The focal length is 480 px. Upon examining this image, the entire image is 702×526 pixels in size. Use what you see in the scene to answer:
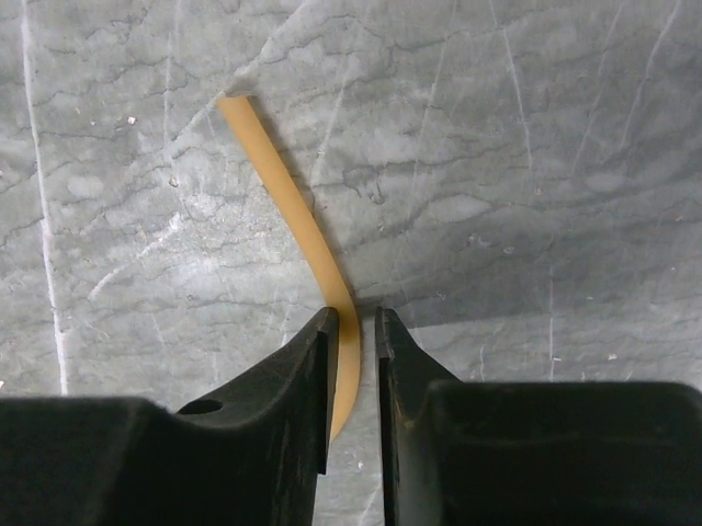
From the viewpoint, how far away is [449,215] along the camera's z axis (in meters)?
0.13

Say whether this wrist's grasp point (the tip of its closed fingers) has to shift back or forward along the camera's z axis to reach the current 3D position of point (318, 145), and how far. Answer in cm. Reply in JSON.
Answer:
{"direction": "back", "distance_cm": 2.5}

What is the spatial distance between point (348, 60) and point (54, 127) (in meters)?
0.08

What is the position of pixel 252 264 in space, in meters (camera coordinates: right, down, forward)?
(-0.029, 0.000, 0.145)

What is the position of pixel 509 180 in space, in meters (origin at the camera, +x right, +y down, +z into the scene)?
(0.042, -0.022, 0.125)

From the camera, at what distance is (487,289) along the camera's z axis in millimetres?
143

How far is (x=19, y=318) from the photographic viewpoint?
6.44 inches

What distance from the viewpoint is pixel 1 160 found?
5.28 inches

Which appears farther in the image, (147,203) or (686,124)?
(147,203)

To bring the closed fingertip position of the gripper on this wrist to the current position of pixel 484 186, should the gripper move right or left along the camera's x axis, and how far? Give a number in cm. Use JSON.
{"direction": "right", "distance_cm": 3.4}

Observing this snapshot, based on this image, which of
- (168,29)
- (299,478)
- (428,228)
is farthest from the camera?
(428,228)

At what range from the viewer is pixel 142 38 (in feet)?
0.38

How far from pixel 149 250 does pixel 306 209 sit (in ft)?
0.17

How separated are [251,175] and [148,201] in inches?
1.24

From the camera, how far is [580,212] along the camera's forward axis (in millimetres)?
128

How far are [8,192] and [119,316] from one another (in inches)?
1.88

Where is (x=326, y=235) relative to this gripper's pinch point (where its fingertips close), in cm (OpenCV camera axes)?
(-0.9, -2.6, -1.2)

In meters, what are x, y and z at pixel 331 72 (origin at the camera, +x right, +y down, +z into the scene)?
(-0.005, -0.046, 0.115)

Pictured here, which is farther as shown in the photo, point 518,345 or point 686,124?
point 518,345

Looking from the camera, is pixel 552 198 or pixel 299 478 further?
pixel 552 198

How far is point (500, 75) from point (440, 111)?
16mm

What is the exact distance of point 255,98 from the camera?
120 millimetres

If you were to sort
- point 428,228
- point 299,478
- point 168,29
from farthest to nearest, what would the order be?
1. point 428,228
2. point 168,29
3. point 299,478

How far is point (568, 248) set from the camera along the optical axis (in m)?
0.13

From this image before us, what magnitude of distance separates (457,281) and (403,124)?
0.164ft

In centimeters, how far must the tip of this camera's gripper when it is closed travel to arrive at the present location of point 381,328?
2.6

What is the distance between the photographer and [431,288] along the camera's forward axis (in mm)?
145
